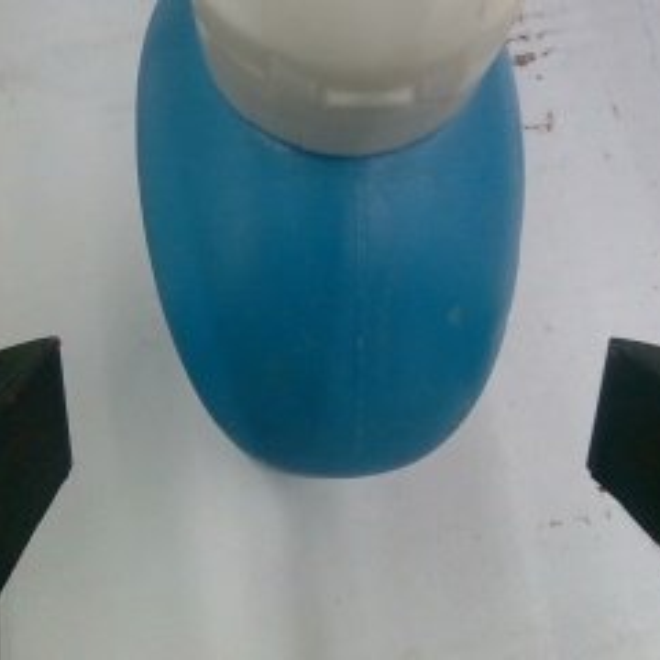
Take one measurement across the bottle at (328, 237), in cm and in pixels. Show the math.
Real span: about 4.7 cm
Opposite edges: (147, 237), (518, 237)
Span in pixels = 518 - 147 = 371 px
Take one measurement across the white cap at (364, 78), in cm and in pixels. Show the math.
Real span: about 2.5 cm
Opposite edges: (215, 78), (479, 78)
Span in pixels = 479 - 215 = 264 px
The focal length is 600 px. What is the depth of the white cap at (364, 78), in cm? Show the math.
Distance = focal length * real span / span in pixels = 600 * 2.5 / 264 = 5.7 cm
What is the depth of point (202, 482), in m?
0.224
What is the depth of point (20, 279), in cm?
24.0
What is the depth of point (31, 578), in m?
0.215
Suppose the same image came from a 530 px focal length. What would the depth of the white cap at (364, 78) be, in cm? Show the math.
Distance = focal length * real span / span in pixels = 530 * 2.5 / 264 = 5.0 cm
